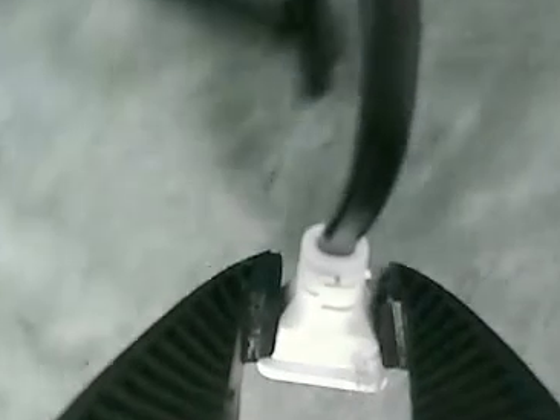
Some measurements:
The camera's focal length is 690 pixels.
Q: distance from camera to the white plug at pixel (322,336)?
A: About 4.8 in.
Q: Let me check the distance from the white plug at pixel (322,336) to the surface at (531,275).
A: About 1.8 in.
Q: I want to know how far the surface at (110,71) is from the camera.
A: About 5.0 in.
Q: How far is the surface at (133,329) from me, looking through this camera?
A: About 6.1 in.
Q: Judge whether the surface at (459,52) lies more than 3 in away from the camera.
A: Yes.
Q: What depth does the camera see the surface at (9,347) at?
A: About 6.4 in.
